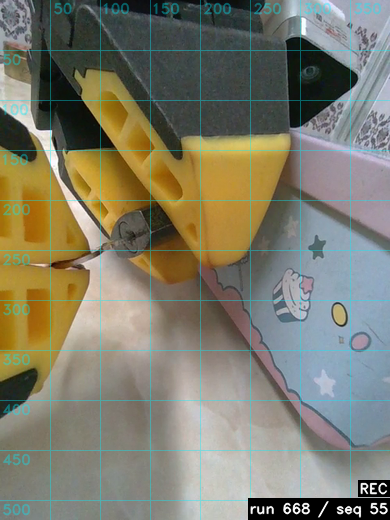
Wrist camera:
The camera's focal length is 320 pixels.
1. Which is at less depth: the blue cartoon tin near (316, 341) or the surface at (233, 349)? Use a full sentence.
Between the blue cartoon tin near (316, 341) and the surface at (233, 349), the one closer to the camera is the blue cartoon tin near (316, 341).
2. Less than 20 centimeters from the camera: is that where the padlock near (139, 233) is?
Yes.
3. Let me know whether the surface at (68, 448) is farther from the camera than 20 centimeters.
No.
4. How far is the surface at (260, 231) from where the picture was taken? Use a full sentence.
The picture puts the surface at (260, 231) at a depth of 11.2 centimeters.
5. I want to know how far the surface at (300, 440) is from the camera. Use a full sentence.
Measured from the camera, the surface at (300, 440) is 10.7 centimeters away.
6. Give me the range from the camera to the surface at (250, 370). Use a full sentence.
The distance between the lens and the surface at (250, 370) is 12.7 centimeters.
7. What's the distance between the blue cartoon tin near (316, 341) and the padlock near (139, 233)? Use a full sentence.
The real-world distance between the blue cartoon tin near (316, 341) and the padlock near (139, 233) is approximately 6.1 centimeters.
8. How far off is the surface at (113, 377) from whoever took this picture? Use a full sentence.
The camera is separated from the surface at (113, 377) by 10.8 centimeters.
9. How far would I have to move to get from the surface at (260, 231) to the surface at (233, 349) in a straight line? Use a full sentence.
A string stretched from the surface at (260, 231) to the surface at (233, 349) would measure 5.2 centimeters.
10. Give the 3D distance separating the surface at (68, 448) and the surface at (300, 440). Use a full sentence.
The surface at (300, 440) lies at a distance from the surface at (68, 448) of about 7.4 centimeters.
